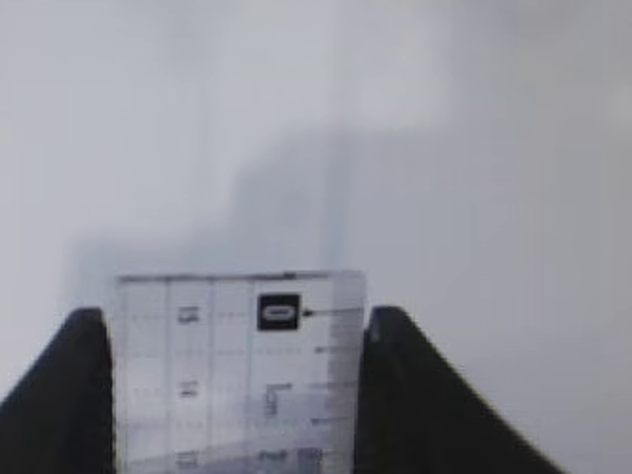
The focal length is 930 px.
> Along the viewing direction, how far away is the surface at (448, 109) in cm? Digits only.
18.8
> Range to the surface at (40, 120) in cm? Digits only.
17.8
> Measure the straight-line distance from the surface at (606, 415) to the surface at (67, 332). Measure in cm. Digits only.
12.6
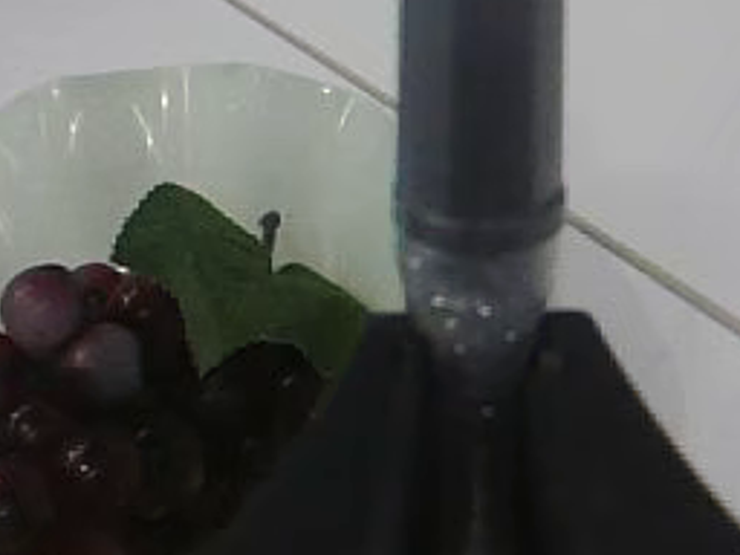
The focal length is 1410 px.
> Along the viewing direction, how far away is the silver glue pen at (484, 70) in cm? Digits only.
10.1
> Range to the surface at (108, 206) in cm? Digits only.
45.4
> Measure the straight-line distance from the surface at (507, 18) to the surface at (588, 400). Measure in cm. Digits only.
2.8
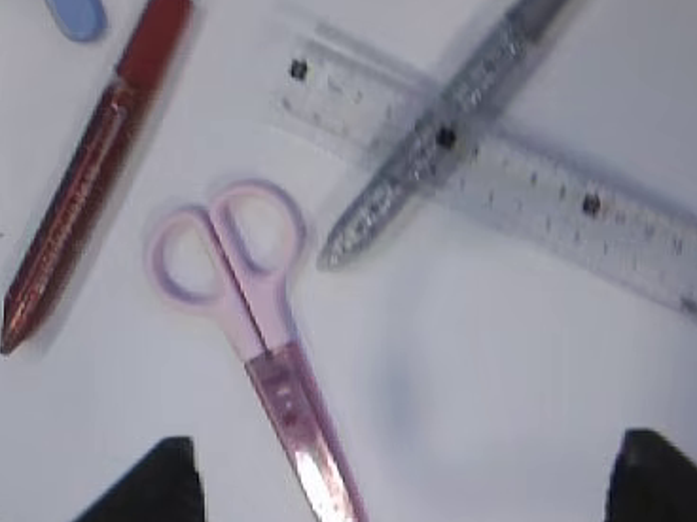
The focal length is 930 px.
> Along the viewing direction, how far away is the pink plastic scissors at (260, 350) in cm? Digits only.
31.2
> Range to the surface at (46, 462) in cm? Digits only.
32.8
> Measure the straight-line distance from the surface at (129, 413) to the pink plastic scissors at (260, 350). Measure in cm. Digits only.
5.2
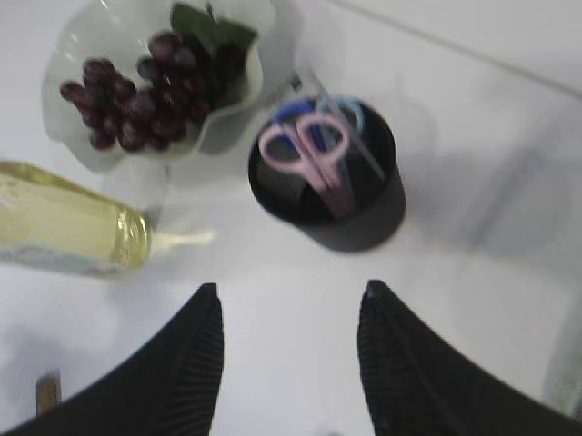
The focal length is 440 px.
> Along the viewing direction, how far away is the plate at (77, 54) in cm? Digits only.
43.1
> Range to the pen holder at (362, 229) in cm? Digits only.
26.8
> Measure the straight-line distance from the plate at (77, 54) to the pen holder at (362, 229). Measure in cm. Digits only.
33.5
